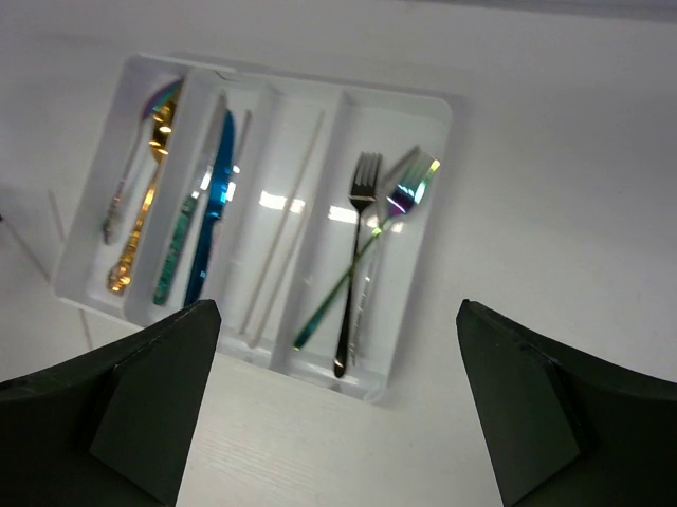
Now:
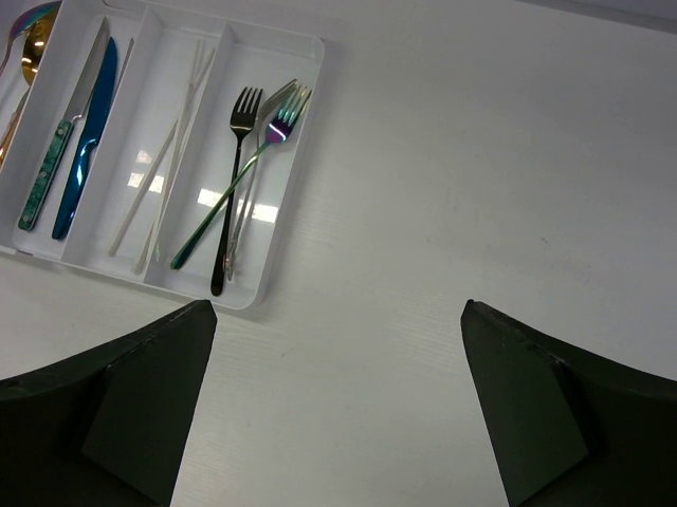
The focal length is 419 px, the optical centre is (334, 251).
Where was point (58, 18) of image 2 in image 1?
[182, 95]
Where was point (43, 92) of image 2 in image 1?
[172, 169]
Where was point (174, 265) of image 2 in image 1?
[295, 344]
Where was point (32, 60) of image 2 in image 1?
[158, 142]
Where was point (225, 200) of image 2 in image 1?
[345, 278]
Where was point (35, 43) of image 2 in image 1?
[160, 128]
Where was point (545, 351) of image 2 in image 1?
on the gripper
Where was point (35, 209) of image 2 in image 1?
[166, 285]
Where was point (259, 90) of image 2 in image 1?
[378, 156]
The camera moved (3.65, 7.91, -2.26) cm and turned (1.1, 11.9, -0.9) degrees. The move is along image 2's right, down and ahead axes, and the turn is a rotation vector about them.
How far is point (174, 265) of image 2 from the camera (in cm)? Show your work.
Match in image 1: (295, 344)
Lens distortion: small
Without the rotation = (295, 344) rotated by (-1.1, -11.9, 0.9) degrees = (202, 355)
Parallax in y = 355 − 265 = 90 px
Pixels from centre = 355 − 251 = 104 px
Depth = (focal length × move down − pixels from centre × move ahead) ÷ parallax = (419 × 7.91 − 104 × (-2.26)) ÷ 90 = (3314.29 − (-235.04)) ÷ 90 = 3549.33 ÷ 90 = 39.4 cm
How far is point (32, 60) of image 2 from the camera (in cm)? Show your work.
Match in image 1: (158, 142)
Lens distortion: small
Without the rotation = (158, 142) rotated by (-1.1, -11.9, 0.9) degrees = (47, 134)
Parallax in y = 134 − 60 = 74 px
Pixels from centre = 134 − 251 = -117 px
Depth = (focal length × move down − pixels from centre × move ahead) ÷ parallax = (419 × 7.91 − (-117) × (-2.26)) ÷ 74 = (3314.29 − 264.42) ÷ 74 = 3049.87 ÷ 74 = 41.2 cm
